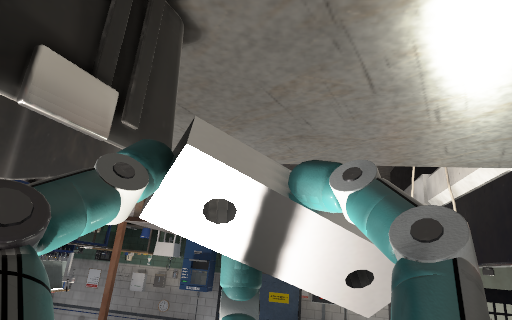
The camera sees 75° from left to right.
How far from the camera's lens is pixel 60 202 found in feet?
0.22

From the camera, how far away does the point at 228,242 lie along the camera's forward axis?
0.11 m

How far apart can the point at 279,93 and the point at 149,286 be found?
974.0 centimetres

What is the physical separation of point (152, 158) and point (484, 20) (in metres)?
0.26

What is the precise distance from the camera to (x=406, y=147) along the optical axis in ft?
1.56

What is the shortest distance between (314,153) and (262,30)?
0.966ft

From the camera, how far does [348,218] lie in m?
0.10

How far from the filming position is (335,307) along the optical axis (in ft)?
26.57

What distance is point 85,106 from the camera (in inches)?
6.57

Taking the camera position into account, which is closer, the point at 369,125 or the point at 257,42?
the point at 257,42

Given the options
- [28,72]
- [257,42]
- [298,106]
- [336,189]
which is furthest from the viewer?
[298,106]

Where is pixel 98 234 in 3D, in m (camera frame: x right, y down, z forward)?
(-4.584, 2.168, 9.704)

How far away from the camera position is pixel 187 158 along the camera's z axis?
9.4 centimetres

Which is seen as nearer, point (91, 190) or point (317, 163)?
point (91, 190)

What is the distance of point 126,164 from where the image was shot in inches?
3.42

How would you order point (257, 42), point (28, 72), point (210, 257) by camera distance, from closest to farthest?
point (28, 72) → point (257, 42) → point (210, 257)

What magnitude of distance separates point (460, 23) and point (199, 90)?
24.9 centimetres

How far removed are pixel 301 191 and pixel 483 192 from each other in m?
1.34

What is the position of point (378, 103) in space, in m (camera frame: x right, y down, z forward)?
(0.134, -0.062, 0.364)

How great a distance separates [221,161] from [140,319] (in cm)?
1005.0

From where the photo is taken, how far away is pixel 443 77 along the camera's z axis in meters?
0.31

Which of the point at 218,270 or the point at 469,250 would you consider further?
the point at 218,270

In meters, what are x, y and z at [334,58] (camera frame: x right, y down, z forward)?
(0.070, -0.090, 0.296)
